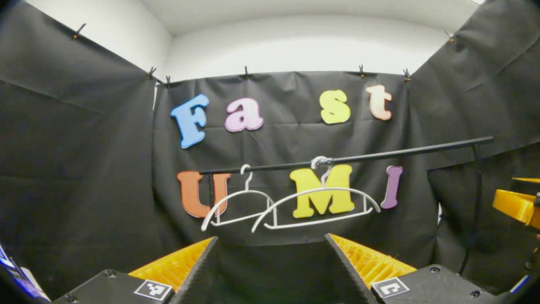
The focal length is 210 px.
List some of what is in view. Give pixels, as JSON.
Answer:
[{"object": "black rail", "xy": [376, 156]}]

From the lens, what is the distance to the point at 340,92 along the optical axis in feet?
3.413

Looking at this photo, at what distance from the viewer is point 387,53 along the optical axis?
146.6 cm

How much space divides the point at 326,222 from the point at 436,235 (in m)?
0.663

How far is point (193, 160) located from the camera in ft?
3.346

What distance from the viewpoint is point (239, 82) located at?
1131mm

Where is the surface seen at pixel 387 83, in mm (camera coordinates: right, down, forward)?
(674, -447, 1002)

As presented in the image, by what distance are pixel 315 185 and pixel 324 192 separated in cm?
5.9

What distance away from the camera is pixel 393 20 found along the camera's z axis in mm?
1556

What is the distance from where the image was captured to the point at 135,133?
907 mm

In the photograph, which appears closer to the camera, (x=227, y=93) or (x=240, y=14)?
(x=227, y=93)

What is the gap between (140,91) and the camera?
97.9 centimetres

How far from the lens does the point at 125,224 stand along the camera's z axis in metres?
0.720

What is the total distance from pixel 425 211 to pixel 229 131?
114.3 centimetres

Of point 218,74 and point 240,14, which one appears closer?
point 218,74

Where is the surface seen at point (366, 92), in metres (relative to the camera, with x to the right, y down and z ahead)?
(0.529, -0.369, 1.012)

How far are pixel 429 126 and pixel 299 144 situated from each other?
71.4cm

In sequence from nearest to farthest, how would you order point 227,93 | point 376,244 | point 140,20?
point 376,244
point 227,93
point 140,20
